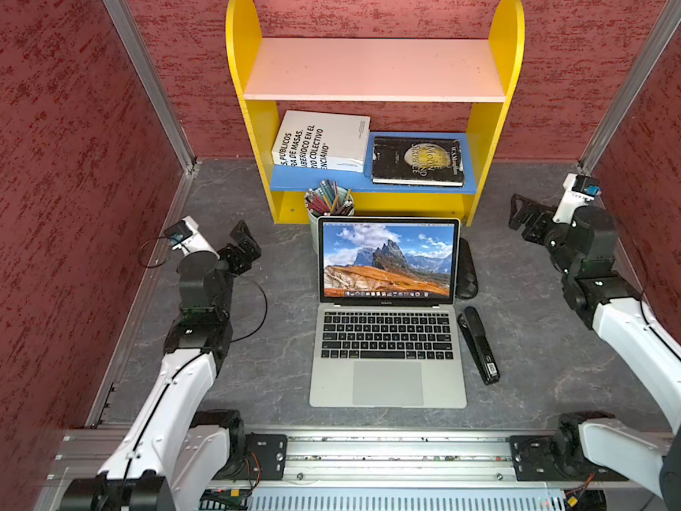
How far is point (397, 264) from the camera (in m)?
0.91
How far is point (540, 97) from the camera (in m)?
1.10
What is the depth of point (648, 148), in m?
1.01
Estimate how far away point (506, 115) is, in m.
0.81
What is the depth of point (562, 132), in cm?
119.3
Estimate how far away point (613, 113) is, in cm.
110.9
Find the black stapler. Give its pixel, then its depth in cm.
(469, 322), 87.2 cm
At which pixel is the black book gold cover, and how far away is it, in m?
(397, 161), 1.011 m
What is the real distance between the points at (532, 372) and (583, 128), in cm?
70.2
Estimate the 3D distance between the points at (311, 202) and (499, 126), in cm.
43.1
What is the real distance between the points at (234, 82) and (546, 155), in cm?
92.6
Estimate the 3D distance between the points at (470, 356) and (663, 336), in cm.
42.2
